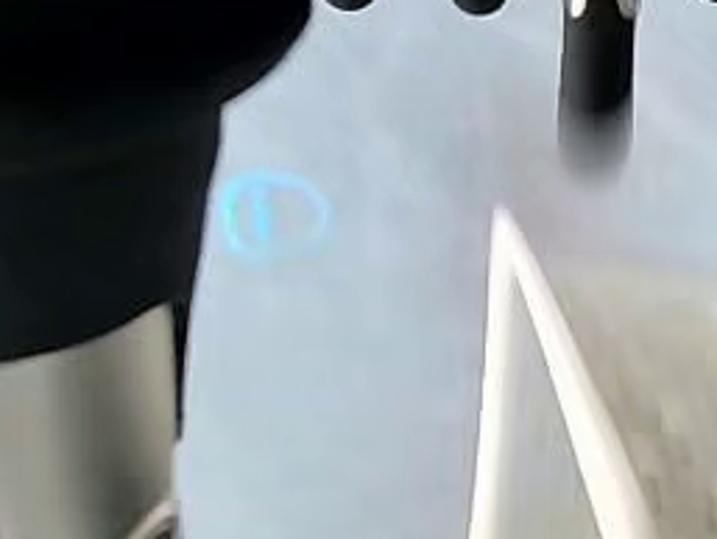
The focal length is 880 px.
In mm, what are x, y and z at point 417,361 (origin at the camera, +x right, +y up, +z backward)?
(31, -48, -467)

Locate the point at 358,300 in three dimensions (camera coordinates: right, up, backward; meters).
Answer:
(0.001, -0.015, -0.462)

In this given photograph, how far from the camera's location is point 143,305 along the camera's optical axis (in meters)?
0.070

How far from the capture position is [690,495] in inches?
4.06

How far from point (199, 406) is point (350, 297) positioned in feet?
0.336

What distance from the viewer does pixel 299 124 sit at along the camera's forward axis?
438mm

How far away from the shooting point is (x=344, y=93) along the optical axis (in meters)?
0.429

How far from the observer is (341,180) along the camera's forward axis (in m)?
0.443

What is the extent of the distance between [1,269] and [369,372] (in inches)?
16.47

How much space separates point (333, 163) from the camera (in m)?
0.441

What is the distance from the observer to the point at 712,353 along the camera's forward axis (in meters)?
0.129

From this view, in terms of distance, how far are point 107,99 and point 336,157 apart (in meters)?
0.387

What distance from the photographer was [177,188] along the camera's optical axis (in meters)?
0.067

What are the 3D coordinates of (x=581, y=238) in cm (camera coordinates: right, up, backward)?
(11.0, 1.5, -42.6)

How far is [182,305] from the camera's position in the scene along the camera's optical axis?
7.7cm

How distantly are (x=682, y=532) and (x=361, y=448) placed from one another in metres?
0.399
